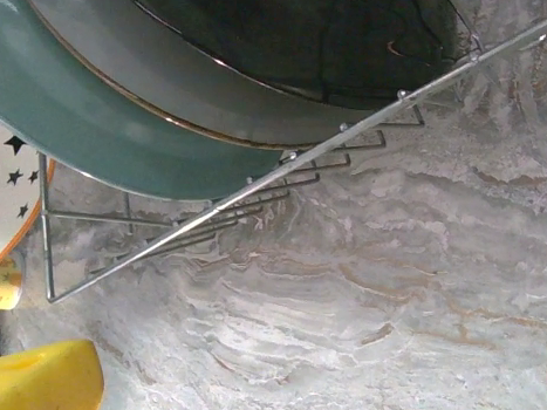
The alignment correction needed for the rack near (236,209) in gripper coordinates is 4.2 centimeters left and 3.1 centimeters down.
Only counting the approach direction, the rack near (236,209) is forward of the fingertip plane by 12.4 centimeters.
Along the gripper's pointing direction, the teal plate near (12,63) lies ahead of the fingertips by 12.6 centimeters.
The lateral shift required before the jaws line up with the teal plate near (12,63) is 13.2 centimeters left.
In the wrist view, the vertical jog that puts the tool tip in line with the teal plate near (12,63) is 3.7 centimeters up.
